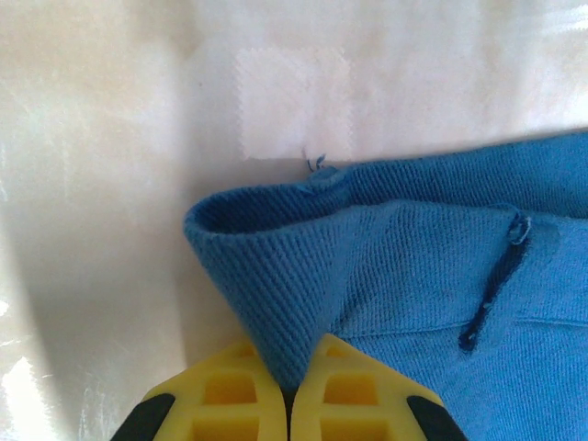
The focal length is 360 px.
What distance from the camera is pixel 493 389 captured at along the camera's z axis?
0.13 metres

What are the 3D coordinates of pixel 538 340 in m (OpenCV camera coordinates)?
(0.088, 0.041, 0.126)

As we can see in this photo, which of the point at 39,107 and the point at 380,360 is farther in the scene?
the point at 380,360

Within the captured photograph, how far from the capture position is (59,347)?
0.249ft

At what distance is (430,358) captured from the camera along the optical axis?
110mm

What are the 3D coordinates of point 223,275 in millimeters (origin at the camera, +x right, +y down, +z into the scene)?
(-11, 9, 64)

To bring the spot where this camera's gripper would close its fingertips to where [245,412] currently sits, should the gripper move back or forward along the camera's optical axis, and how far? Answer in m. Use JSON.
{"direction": "back", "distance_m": 0.035}

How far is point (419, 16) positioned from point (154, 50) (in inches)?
2.31

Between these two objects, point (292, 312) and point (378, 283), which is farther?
point (378, 283)

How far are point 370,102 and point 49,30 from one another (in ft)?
0.21

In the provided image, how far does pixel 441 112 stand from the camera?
9.2cm

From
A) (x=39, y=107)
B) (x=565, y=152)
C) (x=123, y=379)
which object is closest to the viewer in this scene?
(x=39, y=107)

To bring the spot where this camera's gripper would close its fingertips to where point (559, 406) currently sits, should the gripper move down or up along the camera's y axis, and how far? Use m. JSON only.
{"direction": "down", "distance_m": 0.039}

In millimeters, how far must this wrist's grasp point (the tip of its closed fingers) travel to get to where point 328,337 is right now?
13

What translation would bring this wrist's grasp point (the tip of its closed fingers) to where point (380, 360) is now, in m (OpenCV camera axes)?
(0.026, 0.005, 0.009)

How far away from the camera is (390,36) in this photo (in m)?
0.08

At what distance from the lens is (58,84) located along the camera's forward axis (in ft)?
0.20

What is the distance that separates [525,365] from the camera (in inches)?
5.05

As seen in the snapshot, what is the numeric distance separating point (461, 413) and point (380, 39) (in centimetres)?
12.5

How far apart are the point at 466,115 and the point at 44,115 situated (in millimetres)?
96

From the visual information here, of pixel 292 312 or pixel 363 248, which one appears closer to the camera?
pixel 292 312

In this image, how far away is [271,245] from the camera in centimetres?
6.2

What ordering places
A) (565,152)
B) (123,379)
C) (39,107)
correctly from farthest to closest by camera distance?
(565,152) → (123,379) → (39,107)

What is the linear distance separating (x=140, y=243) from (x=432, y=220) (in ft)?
0.23

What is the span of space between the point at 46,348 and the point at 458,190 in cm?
10.6

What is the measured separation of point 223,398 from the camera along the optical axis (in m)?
0.07

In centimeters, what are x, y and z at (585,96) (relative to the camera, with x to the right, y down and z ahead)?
(9.2, -4.0, 11.1)
